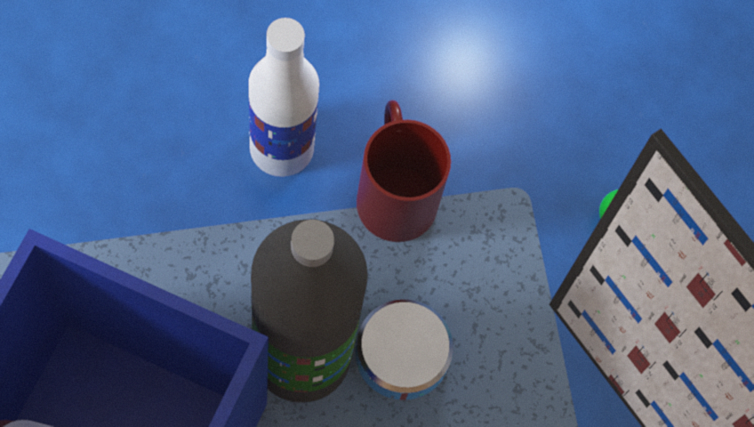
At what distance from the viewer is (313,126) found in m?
1.364

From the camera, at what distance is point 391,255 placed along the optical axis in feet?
4.625

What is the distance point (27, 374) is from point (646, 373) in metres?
0.517

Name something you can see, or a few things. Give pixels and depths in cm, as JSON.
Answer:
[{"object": "can", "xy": [404, 349], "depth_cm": 134.4}]

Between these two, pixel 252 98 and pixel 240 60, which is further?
pixel 240 60

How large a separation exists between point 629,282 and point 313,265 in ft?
0.762

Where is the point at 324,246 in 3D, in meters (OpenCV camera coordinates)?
(-0.037, 0.023, 1.079)

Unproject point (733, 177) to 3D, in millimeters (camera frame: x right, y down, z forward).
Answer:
(340, -34, 1462)

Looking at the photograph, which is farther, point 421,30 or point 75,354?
point 421,30

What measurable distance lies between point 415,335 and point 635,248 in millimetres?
319

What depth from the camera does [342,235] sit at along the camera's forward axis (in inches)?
45.24

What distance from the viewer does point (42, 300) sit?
1.246 m

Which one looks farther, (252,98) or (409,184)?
(409,184)

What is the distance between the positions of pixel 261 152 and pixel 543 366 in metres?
0.320

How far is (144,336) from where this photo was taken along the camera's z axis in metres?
1.276

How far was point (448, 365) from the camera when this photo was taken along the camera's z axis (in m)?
1.345

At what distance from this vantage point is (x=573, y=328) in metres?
1.282

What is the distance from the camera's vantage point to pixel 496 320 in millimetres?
1395
